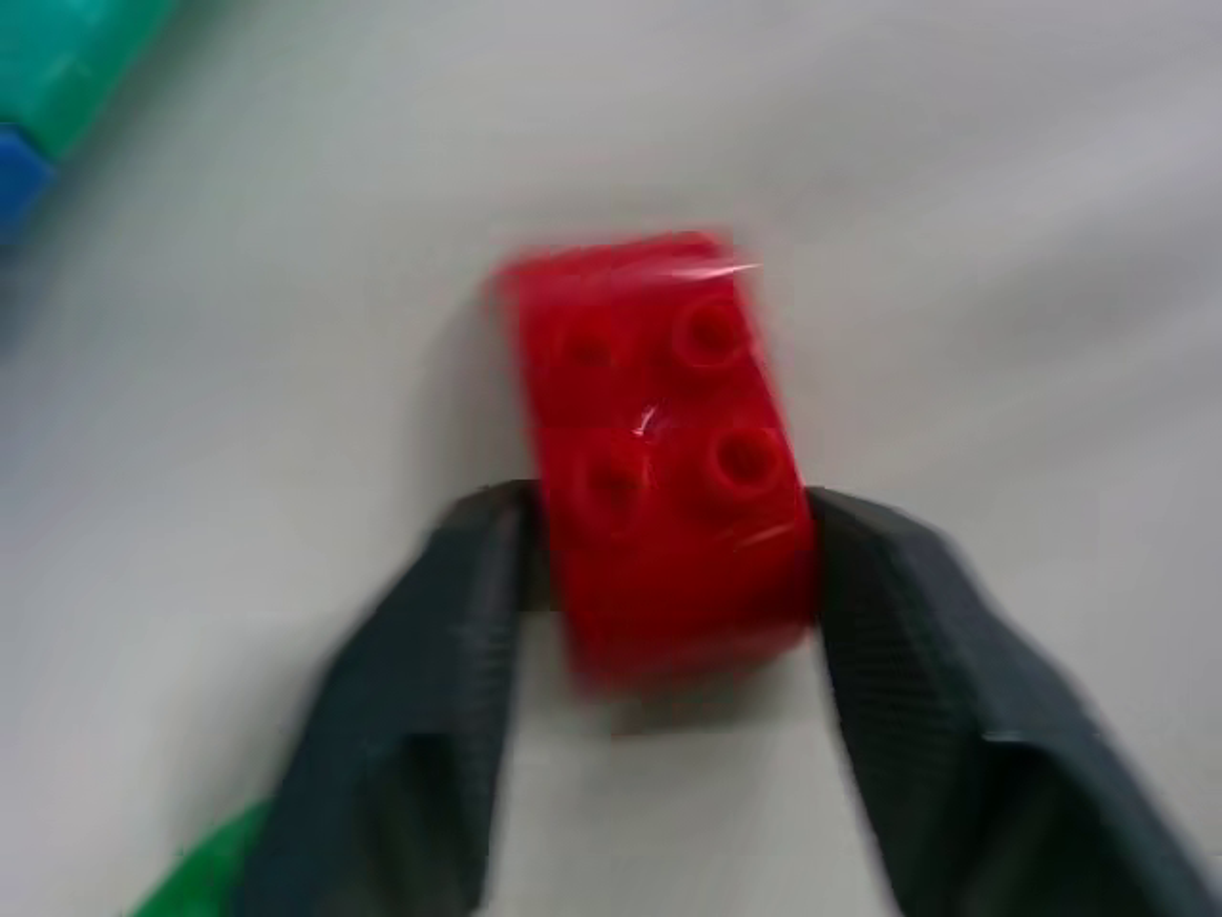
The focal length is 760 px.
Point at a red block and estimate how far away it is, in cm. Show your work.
Position in the image: (659, 461)
Edges: (540, 478), (786, 433)
Size in the image = √((786 − 540)² + (478 − 433)²) = 250 px
True size ≈ 3.0 cm
Distance = focal length × true size ÷ size in the image = 760 × 3.0 ÷ 250 = 9.1 cm
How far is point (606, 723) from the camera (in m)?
0.095
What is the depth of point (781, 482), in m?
0.088
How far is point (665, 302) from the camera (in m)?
0.094
